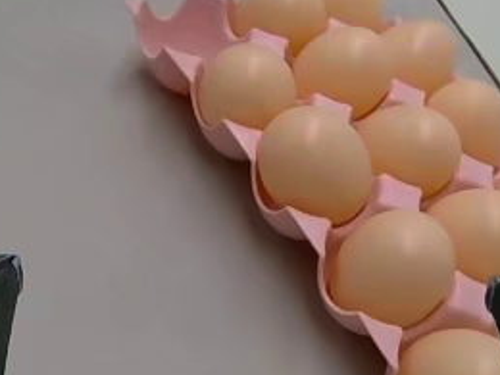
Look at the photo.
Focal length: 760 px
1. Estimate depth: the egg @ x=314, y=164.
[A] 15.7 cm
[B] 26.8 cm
B
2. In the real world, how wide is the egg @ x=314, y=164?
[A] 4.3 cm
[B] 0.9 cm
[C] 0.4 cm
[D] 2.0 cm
A
